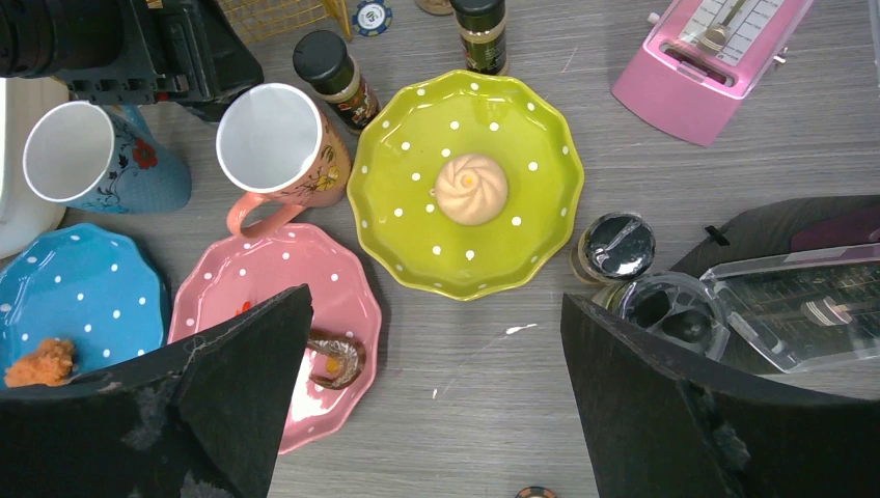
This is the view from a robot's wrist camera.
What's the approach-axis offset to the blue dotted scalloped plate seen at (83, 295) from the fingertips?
15.9 cm ahead.
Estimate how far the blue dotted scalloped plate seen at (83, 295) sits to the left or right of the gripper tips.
Probably 34.8 cm to the left.
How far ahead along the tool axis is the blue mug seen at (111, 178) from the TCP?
Approximately 17.7 cm.
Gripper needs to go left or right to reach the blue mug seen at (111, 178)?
Easy: left.
